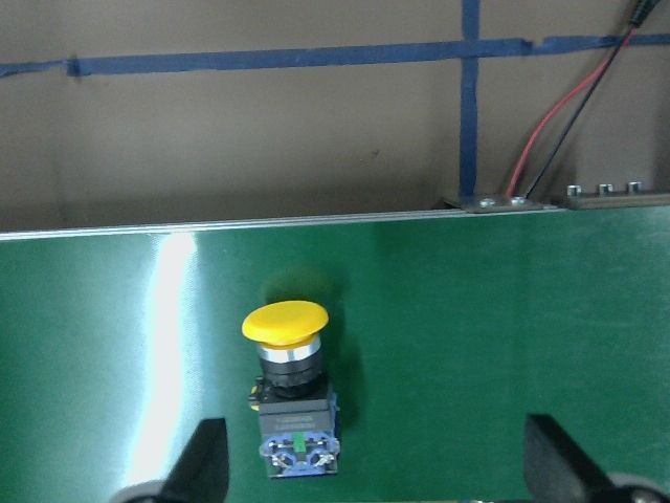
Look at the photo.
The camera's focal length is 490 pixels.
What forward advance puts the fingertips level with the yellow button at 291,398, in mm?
60 millimeters
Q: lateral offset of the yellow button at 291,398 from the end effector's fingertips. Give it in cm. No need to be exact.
left: 3 centimeters
